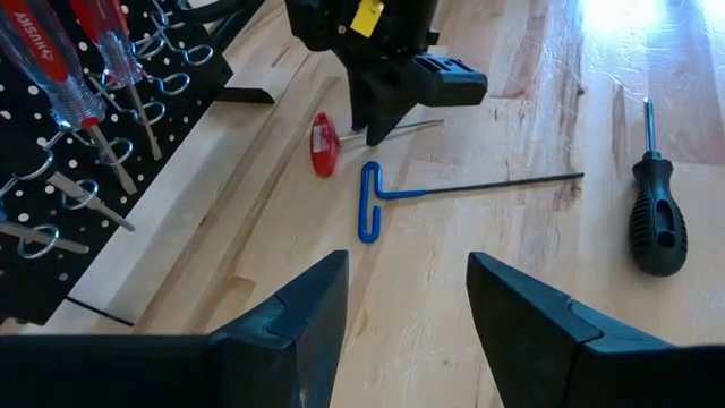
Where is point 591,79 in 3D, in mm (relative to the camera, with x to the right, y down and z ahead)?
(200, -112, 320)

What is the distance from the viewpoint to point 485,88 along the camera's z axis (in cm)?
25.6

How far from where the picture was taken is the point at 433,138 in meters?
0.326

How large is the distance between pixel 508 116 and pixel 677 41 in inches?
6.55

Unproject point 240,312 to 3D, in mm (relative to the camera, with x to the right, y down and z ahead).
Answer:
(-94, 79, 276)

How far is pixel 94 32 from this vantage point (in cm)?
22.5

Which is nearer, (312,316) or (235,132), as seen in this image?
(312,316)

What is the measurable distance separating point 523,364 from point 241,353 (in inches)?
2.24

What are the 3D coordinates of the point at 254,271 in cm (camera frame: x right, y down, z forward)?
(-8.9, 5.1, 29.3)

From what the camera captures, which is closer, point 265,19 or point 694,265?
point 694,265

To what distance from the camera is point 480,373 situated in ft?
0.709

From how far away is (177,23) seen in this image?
32.7 cm

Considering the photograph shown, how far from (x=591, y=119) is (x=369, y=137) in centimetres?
18.5

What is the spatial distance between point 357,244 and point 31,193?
0.764 feet

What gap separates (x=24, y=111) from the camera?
0.827 ft

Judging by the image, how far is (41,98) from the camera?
258mm

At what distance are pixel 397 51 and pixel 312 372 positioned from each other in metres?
0.255

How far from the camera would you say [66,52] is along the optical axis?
20.2 centimetres

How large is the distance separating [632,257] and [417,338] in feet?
0.468

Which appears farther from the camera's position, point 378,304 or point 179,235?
point 179,235

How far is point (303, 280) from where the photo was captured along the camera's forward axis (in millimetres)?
85

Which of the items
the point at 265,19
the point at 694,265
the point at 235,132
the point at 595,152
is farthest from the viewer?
the point at 265,19

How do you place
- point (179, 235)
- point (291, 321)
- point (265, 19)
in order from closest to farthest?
point (291, 321) → point (179, 235) → point (265, 19)
